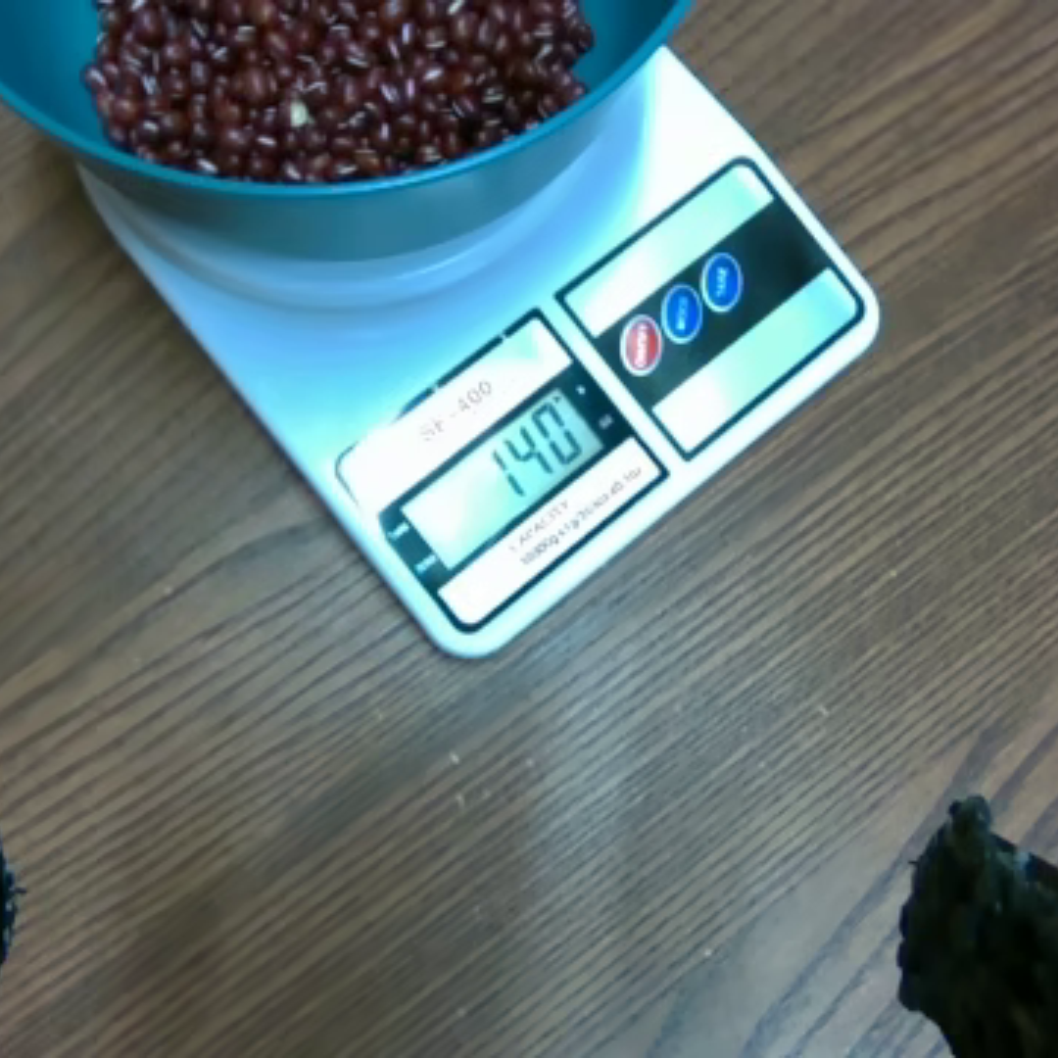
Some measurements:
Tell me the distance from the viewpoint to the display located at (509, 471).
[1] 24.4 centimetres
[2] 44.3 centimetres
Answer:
1
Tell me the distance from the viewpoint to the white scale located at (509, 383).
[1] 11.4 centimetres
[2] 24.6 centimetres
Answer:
2
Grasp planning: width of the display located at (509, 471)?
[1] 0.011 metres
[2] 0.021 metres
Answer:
2
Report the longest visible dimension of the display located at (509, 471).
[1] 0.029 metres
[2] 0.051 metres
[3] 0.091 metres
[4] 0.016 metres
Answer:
2
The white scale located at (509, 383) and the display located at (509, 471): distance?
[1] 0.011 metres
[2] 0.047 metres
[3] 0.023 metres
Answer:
3
